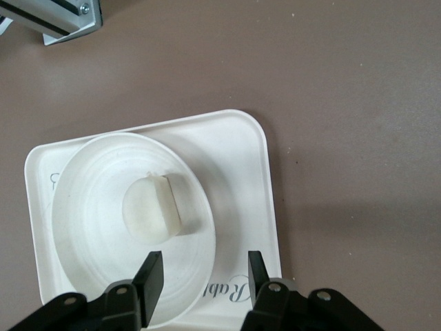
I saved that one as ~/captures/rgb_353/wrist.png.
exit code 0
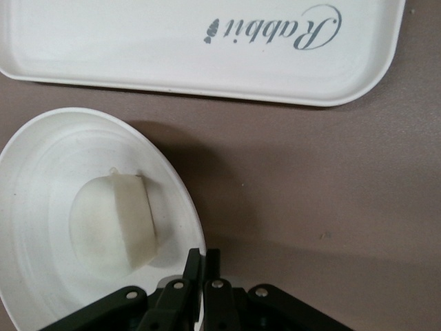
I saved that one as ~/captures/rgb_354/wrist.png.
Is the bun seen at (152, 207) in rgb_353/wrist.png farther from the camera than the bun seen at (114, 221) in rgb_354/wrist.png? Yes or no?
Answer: Yes.
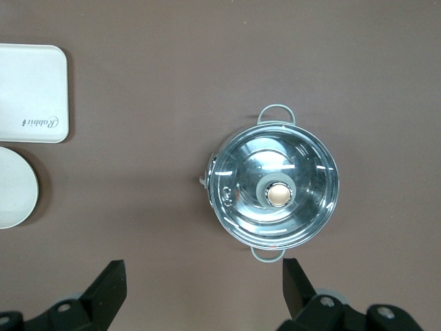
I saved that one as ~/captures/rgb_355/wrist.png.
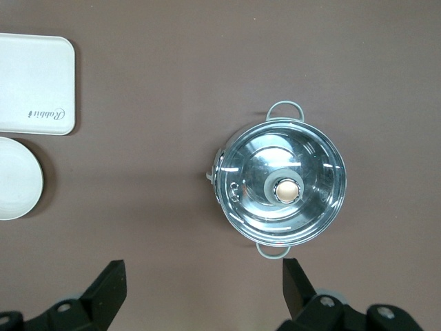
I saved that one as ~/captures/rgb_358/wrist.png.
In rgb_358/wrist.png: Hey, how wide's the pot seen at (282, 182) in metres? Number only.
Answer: 0.238
